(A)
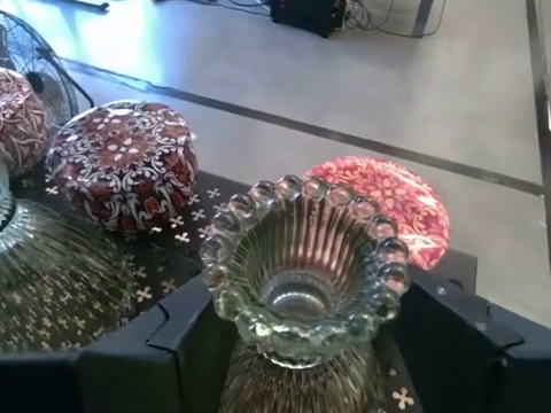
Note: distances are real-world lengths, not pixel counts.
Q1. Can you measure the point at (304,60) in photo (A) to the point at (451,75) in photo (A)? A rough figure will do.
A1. The distance separating the point at (304,60) in photo (A) and the point at (451,75) in photo (A) is roughly 0.9m.

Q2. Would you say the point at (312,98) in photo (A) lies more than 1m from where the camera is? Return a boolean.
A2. true

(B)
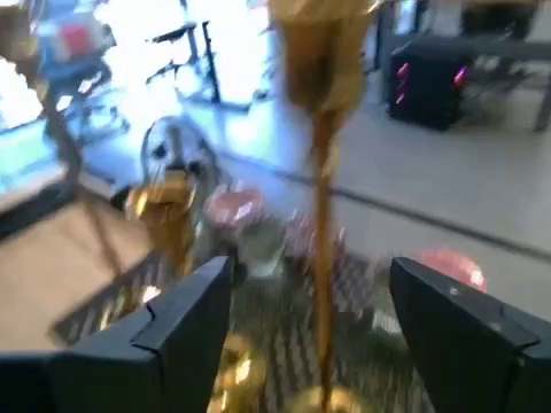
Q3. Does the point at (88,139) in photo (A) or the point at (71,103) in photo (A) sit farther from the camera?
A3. Of the point at (88,139) in photo (A) and the point at (71,103) in photo (A), the one farther from the camera is the point at (71,103) in photo (A).

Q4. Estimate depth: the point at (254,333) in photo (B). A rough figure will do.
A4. The camera is separated from the point at (254,333) in photo (B) by 0.3m.

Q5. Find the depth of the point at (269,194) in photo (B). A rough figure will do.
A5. The depth at the point at (269,194) in photo (B) is 2.3m.

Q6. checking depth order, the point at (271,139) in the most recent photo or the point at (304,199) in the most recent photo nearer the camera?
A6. Of the point at (271,139) in the most recent photo and the point at (304,199) in the most recent photo, the one in front from the camera's view is the point at (304,199) in the most recent photo.

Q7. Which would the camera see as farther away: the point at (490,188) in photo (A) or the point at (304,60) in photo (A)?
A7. Between the point at (490,188) in photo (A) and the point at (304,60) in photo (A), the object deeper in the scene is the point at (304,60) in photo (A).

